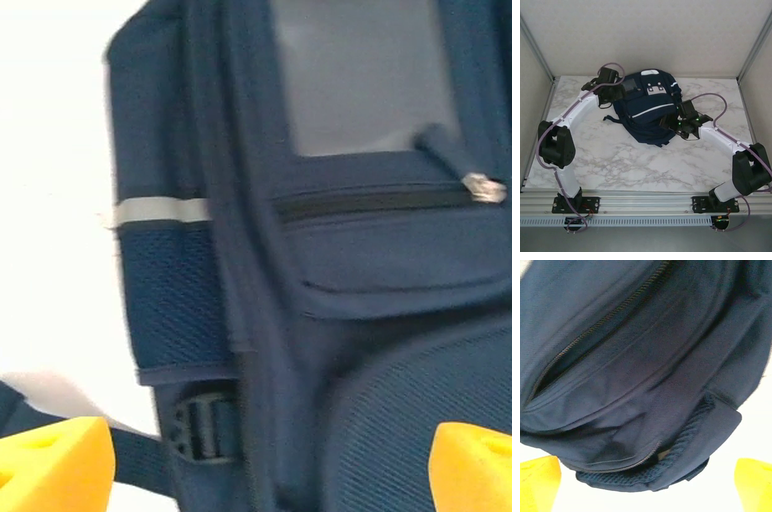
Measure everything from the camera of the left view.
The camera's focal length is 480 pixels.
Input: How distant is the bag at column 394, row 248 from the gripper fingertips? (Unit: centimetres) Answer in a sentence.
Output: Distance from the claw tips to the bag at column 394, row 248 is estimated at 12.8 cm.
